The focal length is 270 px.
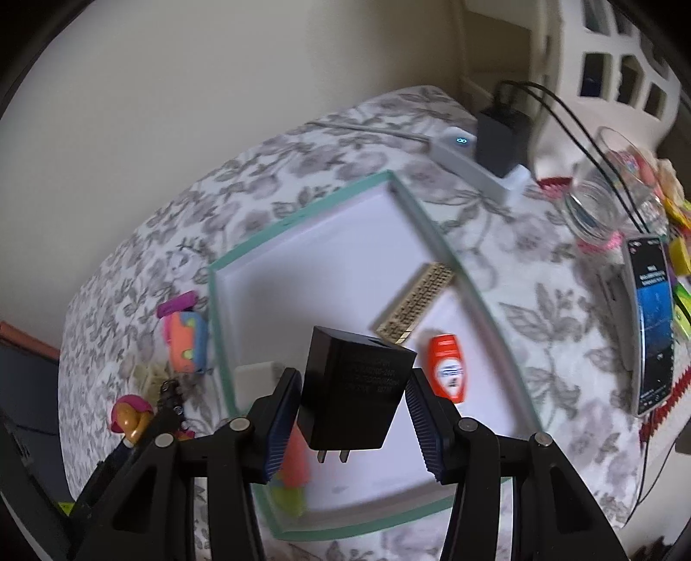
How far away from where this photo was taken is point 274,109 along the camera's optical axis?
0.360m

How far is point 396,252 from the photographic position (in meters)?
0.243

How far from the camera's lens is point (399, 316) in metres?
0.205

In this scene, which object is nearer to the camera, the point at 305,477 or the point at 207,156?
the point at 305,477

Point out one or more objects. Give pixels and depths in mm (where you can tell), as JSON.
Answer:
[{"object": "clear glass jar", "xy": [605, 190]}, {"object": "white power strip", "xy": [470, 166], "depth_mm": 231}, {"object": "white charger block", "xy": [255, 380], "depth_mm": 208}, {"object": "phone", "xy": [654, 319]}, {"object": "beige comb-like strip", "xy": [416, 306], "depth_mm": 205}, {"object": "black plug adapter", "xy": [356, 388], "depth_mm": 102}]

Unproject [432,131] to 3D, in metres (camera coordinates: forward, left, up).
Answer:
(0.297, -0.112, 0.236)

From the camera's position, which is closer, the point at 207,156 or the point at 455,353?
the point at 455,353

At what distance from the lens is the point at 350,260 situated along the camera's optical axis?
0.254 m

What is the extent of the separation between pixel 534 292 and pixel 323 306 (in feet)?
0.638

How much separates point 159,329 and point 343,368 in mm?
344

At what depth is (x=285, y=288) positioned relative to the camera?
264 mm

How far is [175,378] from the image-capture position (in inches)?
10.71

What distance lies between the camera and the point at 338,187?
0.297m

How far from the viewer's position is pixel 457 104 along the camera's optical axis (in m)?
0.310

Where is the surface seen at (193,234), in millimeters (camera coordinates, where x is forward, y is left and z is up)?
(353, 245, 109)

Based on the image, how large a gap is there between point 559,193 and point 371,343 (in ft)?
0.996

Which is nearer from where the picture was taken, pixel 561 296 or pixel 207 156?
pixel 561 296

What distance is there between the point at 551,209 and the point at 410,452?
0.281 metres
